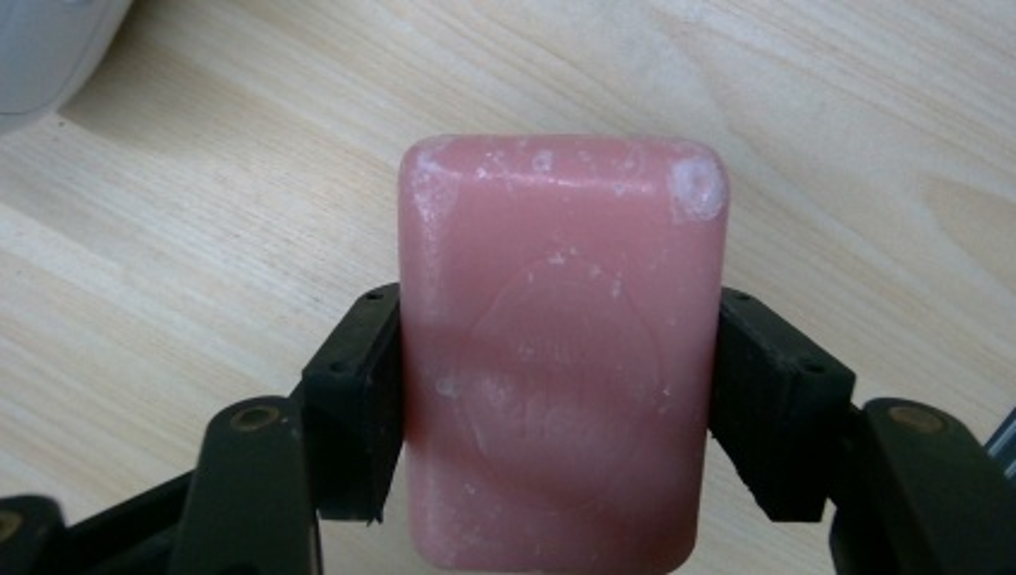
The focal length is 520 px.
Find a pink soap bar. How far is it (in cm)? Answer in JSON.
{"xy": [561, 228], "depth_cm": 7.6}
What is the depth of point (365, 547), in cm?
17.6
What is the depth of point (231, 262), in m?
0.16
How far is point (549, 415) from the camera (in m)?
0.08
